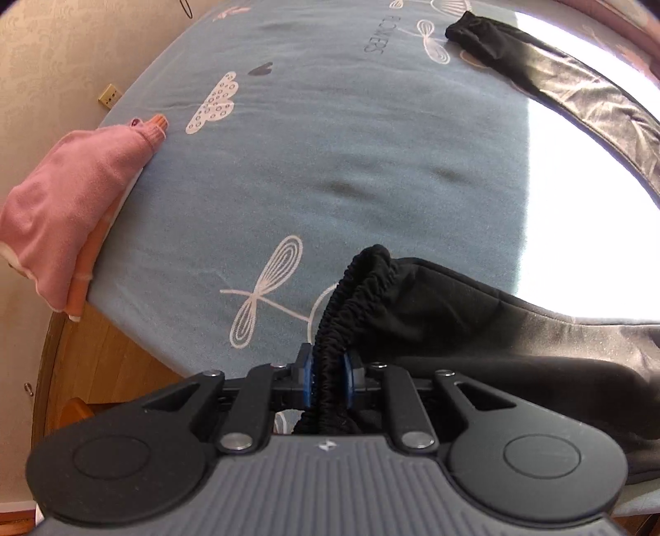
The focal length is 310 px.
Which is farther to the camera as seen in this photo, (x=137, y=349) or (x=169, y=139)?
(x=137, y=349)

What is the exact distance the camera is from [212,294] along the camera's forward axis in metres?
0.300

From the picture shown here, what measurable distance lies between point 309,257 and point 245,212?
0.090 m

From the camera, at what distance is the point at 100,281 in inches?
13.37

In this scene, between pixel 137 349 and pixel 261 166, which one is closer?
pixel 261 166

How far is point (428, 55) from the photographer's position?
0.335 m

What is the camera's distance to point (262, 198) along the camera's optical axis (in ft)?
1.035

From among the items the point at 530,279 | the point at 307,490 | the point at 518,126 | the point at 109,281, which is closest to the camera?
the point at 307,490

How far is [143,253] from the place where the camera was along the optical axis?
0.333m

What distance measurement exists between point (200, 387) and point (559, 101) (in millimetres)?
477

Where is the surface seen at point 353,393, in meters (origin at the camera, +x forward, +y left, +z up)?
(0.097, -0.008, -0.039)

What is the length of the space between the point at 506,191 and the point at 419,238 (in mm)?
109

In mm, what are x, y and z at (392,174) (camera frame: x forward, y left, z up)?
(292, -64, 101)

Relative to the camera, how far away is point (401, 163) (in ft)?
0.963

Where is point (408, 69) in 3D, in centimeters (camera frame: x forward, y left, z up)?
(33.2, -10.6, 27.4)

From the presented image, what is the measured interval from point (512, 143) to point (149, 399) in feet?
1.235

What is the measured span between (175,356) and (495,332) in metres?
0.306

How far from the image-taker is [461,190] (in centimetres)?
27.5

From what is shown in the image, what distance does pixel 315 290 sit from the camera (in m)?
0.279

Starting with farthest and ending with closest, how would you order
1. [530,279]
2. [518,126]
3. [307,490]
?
[518,126] → [530,279] → [307,490]

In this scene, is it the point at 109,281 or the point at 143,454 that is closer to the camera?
the point at 143,454

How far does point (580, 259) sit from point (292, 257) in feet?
0.959

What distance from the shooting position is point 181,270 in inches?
12.37
